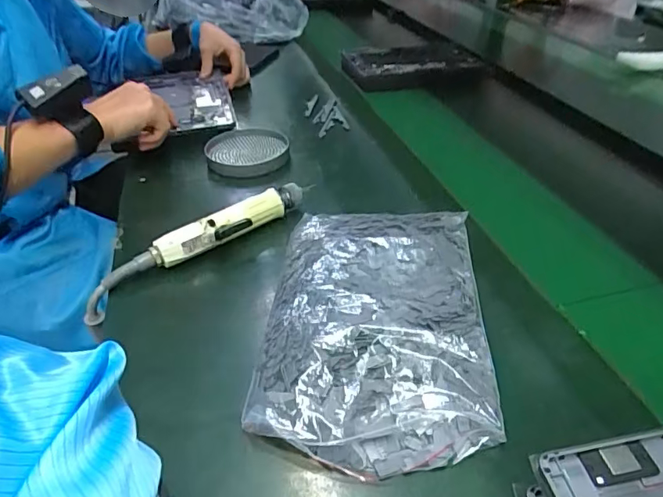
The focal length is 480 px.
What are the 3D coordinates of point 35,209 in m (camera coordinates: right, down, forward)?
(-0.421, -0.055, 0.694)

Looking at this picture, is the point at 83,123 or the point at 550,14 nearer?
the point at 83,123

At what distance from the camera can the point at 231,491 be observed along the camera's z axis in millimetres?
316

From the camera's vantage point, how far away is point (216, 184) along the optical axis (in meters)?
0.654

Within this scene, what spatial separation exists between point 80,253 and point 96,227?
5.2 cm

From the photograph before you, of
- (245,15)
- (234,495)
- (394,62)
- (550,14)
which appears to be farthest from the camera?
(550,14)

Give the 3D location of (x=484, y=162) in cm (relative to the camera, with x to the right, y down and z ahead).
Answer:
(20.6, -11.6, 64.7)

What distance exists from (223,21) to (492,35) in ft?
3.315

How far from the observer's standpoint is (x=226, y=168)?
0.649 metres

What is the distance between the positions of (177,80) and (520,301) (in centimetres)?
73.1

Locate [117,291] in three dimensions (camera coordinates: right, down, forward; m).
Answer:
(-0.206, 0.041, 0.469)

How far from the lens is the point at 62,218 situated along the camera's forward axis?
737 millimetres

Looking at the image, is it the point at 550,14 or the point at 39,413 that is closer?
the point at 39,413

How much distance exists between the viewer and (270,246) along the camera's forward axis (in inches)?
20.90

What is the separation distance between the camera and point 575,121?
75.0cm

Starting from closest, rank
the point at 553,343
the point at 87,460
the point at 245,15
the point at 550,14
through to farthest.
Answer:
the point at 87,460 < the point at 553,343 < the point at 245,15 < the point at 550,14

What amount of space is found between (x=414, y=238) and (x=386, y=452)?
0.214 metres

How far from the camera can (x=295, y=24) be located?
1216 millimetres

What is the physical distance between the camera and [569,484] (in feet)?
0.833

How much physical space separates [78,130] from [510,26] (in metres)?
1.538

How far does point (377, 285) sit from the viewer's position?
1.418 feet

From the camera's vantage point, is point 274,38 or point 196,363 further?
point 274,38

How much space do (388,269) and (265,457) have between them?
19.7 centimetres
